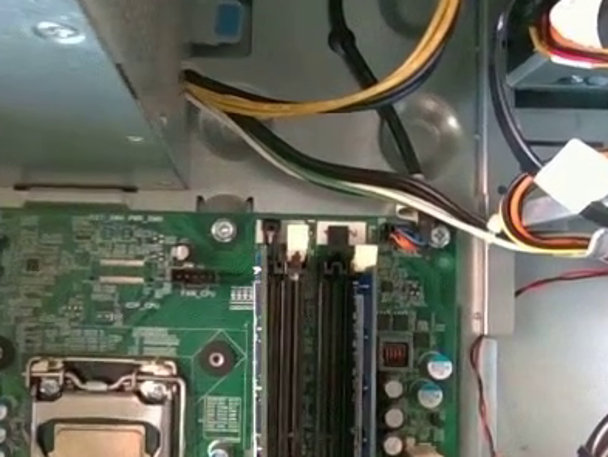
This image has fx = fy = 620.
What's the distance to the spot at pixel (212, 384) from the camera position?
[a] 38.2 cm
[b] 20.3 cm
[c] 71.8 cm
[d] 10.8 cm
[b]
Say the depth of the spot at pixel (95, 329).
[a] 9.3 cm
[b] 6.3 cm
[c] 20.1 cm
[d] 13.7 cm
[c]
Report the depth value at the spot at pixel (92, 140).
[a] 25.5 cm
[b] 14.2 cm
[b]
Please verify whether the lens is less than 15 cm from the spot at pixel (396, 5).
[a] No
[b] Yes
[a]
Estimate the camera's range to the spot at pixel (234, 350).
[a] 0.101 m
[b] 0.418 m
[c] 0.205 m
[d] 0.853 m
[c]
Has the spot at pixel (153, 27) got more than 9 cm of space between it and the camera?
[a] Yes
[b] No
[a]
